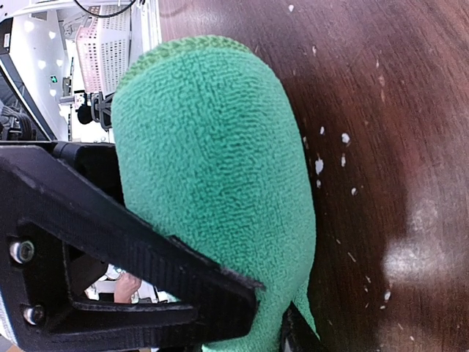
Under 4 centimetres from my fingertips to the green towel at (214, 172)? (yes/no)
no

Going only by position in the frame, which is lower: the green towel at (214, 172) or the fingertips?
the fingertips

